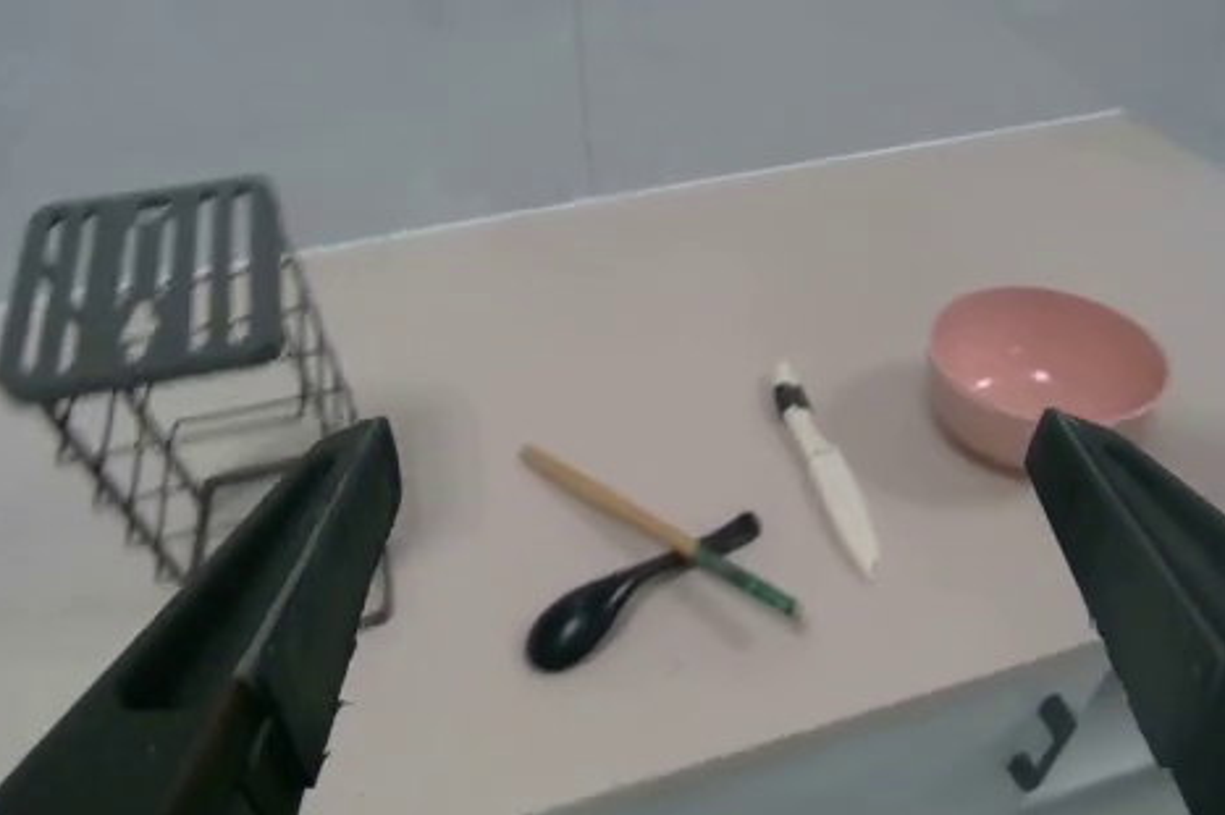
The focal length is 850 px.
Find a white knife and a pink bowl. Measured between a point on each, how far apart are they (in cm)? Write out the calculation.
White knife: pixel (824, 459), depth ≈ 56.3 cm
Pink bowl: pixel (1034, 349), depth ≈ 60.3 cm
Gap in the image plane ≈ 17.8 cm
Depth gap = 60.3 - 56.3 = 4.0 cm
Distance = √(gap in the image plane² + depth gap²) = √(17.8² + 4.0²) = 18.2 cm
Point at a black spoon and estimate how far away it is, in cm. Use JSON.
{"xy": [573, 627], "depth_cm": 45.5}
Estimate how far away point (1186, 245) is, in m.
0.793
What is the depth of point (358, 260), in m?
0.774
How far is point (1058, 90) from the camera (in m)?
0.931
